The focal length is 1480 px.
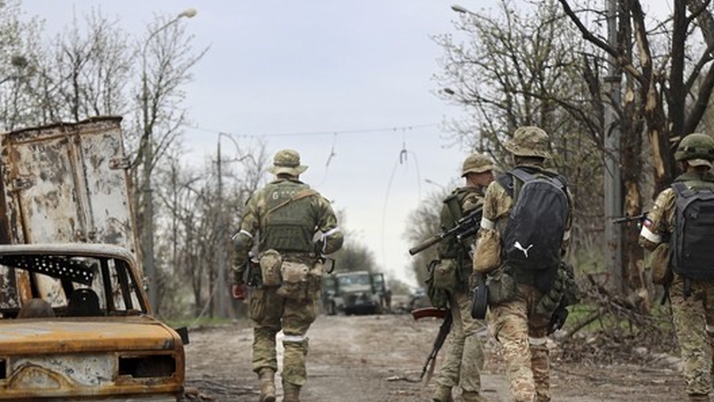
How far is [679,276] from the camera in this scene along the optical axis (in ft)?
33.2

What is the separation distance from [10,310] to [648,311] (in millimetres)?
9990

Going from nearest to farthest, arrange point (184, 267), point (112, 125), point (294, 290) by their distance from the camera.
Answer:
point (294, 290) → point (112, 125) → point (184, 267)

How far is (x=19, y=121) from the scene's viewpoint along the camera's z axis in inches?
1478

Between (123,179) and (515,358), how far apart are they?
19.1ft

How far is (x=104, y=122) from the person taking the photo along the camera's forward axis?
1369cm

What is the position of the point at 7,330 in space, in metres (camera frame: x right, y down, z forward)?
(-2.26, 0.84, 9.54)

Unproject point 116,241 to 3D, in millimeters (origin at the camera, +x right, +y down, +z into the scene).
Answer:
(-2216, 374, 13644)

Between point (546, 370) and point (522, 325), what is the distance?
349mm

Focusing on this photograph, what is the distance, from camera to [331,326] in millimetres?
36912

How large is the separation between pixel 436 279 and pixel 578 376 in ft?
12.9

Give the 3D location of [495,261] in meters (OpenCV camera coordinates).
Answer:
(0.84, 0.37, 9.06)

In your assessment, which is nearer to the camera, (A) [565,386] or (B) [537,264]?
(B) [537,264]

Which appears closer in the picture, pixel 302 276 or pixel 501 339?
pixel 501 339

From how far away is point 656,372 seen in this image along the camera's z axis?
15.1 m

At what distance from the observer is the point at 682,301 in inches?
398

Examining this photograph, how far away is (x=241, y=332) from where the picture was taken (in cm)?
3200

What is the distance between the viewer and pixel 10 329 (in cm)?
962

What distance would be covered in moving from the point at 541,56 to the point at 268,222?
23.9 metres

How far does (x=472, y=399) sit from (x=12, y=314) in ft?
12.0

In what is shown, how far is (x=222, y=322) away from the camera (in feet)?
141

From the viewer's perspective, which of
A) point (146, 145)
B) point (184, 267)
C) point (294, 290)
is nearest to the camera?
point (294, 290)

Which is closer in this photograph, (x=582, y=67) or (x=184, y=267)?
(x=582, y=67)
